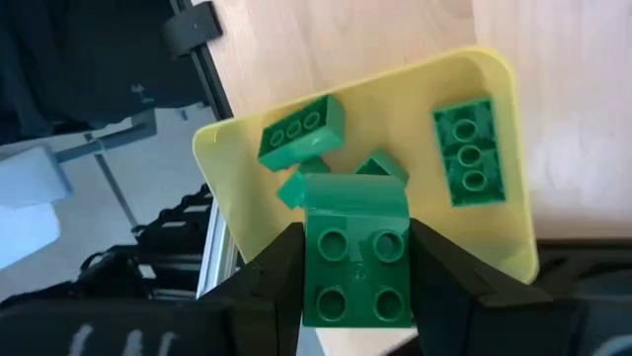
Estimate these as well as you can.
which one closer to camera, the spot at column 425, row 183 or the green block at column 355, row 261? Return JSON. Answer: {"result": "green block at column 355, row 261"}
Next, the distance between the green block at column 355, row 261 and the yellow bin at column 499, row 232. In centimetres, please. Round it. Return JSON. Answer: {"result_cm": 17}
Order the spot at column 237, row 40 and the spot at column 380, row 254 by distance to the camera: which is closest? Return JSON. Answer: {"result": "spot at column 380, row 254"}
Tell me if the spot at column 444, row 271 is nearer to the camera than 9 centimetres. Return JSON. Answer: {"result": true}
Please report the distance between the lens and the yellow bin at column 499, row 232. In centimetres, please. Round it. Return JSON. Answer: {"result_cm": 22}
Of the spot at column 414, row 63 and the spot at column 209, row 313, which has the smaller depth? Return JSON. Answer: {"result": "spot at column 209, row 313"}
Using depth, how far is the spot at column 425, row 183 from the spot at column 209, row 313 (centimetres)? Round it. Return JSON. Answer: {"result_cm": 21}
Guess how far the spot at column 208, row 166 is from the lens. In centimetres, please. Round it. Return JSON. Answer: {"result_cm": 22}
